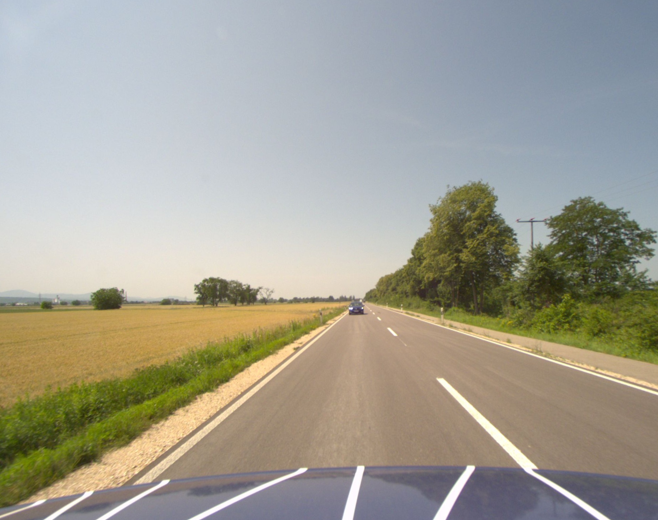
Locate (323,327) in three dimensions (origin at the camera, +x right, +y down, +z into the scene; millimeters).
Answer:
(-239, 4515, 21113)

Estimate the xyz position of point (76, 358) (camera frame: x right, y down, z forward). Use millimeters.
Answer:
(-10955, 4399, 15018)

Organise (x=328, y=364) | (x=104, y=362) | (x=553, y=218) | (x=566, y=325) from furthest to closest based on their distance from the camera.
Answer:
(x=553, y=218) → (x=566, y=325) → (x=104, y=362) → (x=328, y=364)

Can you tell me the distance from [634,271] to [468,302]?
22.0 metres

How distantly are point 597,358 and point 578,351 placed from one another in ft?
5.59

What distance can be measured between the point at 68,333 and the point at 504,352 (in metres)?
31.3

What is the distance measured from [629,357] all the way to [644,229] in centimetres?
4180

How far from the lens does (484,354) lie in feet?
30.2

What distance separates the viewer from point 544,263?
906 inches

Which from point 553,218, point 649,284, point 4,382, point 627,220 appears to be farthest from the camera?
point 553,218

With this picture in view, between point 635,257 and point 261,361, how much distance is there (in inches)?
2082

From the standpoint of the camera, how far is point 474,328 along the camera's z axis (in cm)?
2072

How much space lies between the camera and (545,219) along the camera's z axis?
136 feet

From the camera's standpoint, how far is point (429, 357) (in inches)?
347

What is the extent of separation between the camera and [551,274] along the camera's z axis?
23.1 meters

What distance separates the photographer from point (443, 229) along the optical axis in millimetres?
37530

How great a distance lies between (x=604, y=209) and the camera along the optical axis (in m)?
38.5

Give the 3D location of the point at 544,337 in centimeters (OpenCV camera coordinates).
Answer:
(1017, 359, 1395)

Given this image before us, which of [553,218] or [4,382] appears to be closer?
[4,382]

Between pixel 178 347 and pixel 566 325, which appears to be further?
pixel 178 347

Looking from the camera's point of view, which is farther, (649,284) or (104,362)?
(649,284)

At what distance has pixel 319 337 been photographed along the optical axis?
15269mm

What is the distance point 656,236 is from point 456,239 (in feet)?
80.7
